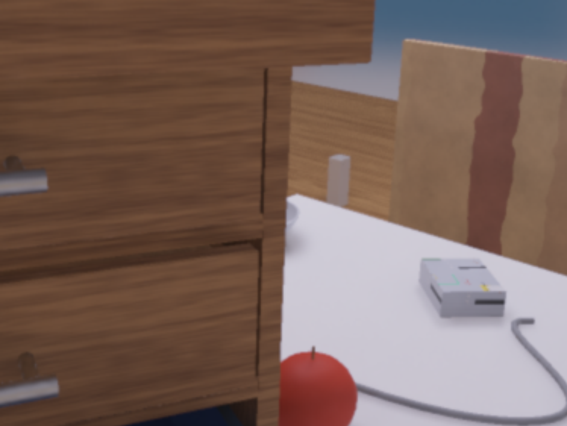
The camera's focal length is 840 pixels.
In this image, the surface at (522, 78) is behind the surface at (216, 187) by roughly 0.776 metres.
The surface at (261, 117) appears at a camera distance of 0.433 metres.
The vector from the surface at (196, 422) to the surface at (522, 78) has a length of 0.829 metres.
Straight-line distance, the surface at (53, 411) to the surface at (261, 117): 0.188 metres.
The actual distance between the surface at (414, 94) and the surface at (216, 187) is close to 0.950 metres.
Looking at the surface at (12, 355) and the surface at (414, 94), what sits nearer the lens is the surface at (12, 355).
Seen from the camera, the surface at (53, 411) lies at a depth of 0.439 metres.
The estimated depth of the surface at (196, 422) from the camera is 0.570 metres.
